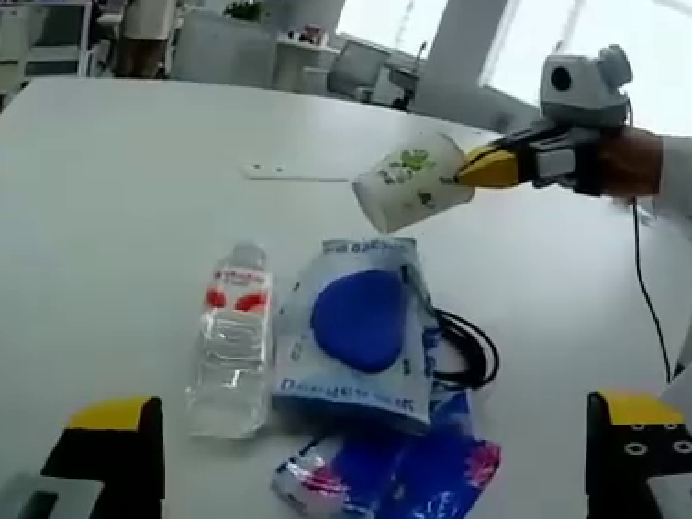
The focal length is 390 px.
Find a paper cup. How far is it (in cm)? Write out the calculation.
Location: (410, 187)
Opposite edges: (361, 203), (466, 159)
Apparent span = sqrt((466 - 361)^2 + (203 - 159)^2) = 114 px
Real span ≈ 9.0 cm
Distance from the camera = focal length * real span / apparent span = 390 * 9.0 / 114 = 30.8 cm
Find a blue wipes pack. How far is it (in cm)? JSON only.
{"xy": [357, 321], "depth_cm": 30.2}
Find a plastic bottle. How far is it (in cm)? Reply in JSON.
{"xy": [230, 389], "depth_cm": 20.0}
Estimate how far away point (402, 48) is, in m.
3.61
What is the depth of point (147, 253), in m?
0.33
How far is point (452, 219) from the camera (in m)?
0.64
